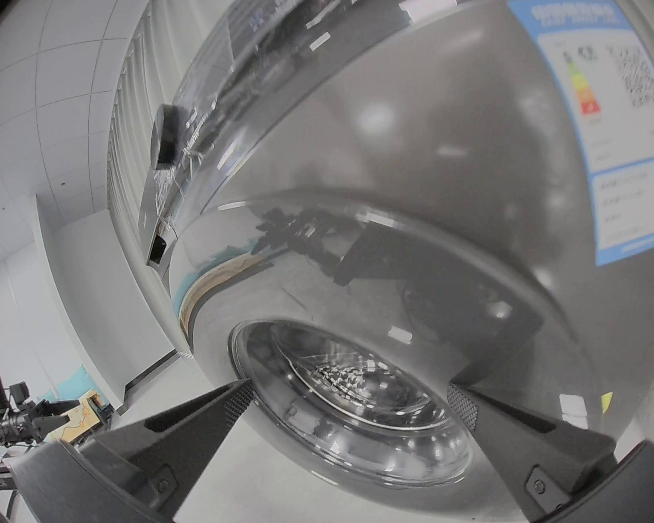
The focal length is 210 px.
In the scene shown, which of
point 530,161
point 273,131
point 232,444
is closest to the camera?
point 530,161

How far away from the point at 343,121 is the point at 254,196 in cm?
5.9

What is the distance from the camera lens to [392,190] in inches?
3.05

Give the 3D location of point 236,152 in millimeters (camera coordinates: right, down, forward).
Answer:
(-49, -59, 105)

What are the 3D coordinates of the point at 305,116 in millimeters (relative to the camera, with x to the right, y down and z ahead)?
(-10, -63, 82)

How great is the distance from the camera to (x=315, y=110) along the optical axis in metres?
0.080

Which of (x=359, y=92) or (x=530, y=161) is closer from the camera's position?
(x=530, y=161)

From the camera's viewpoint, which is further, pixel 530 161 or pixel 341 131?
pixel 341 131

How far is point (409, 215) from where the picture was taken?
0.252ft

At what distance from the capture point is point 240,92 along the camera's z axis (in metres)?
0.089

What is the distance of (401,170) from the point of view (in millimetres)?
73

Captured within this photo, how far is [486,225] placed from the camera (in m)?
0.063

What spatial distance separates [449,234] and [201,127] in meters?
0.149

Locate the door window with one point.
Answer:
(354, 403)

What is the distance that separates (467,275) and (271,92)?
116 mm

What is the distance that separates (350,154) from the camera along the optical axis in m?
0.080

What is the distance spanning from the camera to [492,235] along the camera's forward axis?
0.208 feet
